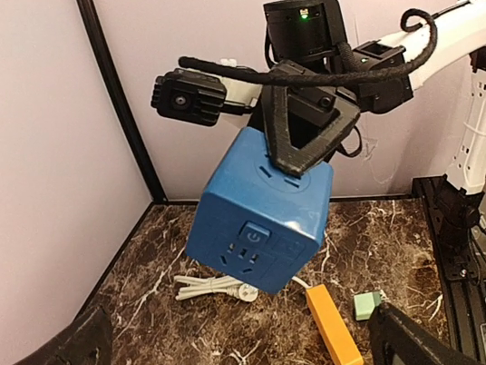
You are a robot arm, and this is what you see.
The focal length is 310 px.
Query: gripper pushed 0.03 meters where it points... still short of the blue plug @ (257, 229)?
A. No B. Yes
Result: B.
